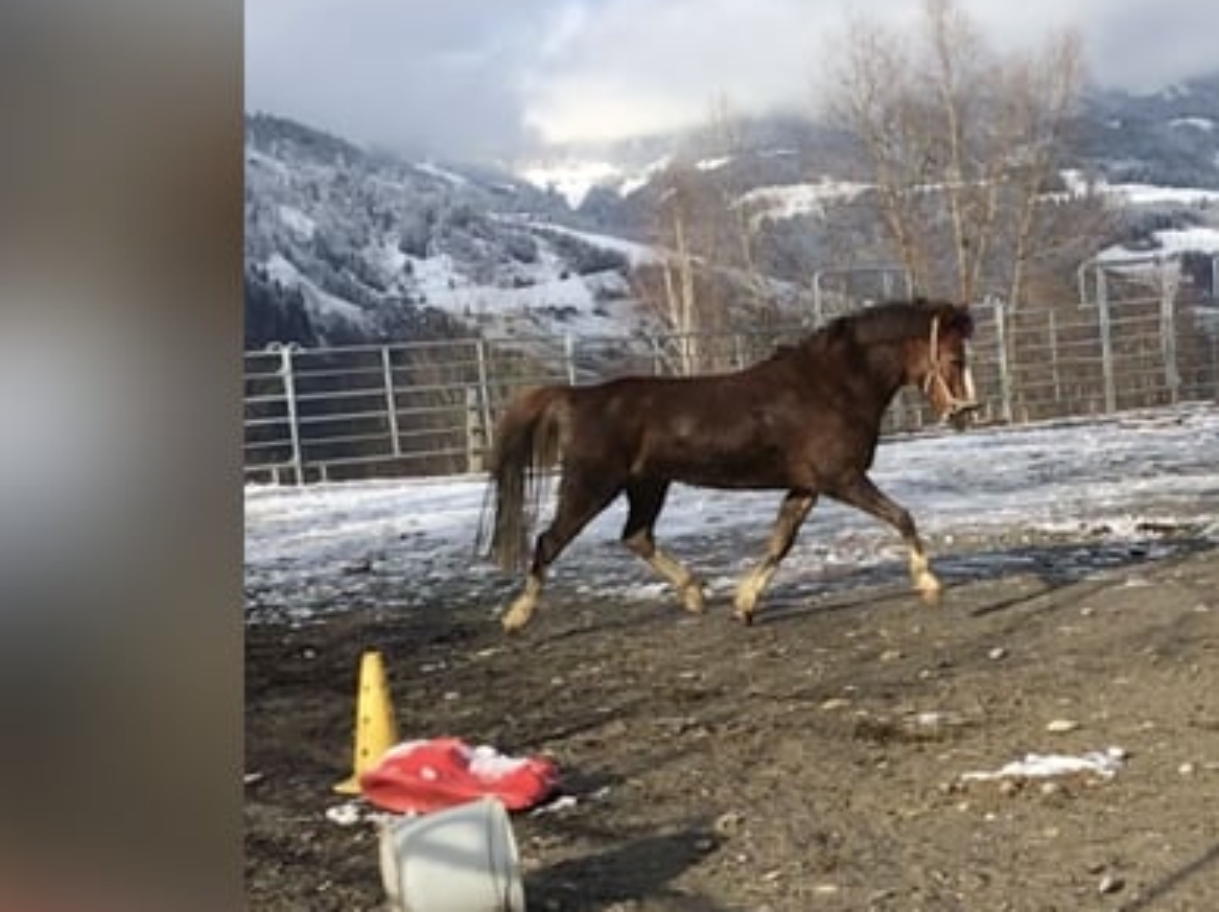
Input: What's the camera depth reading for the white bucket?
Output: 4.42 metres, roughly.
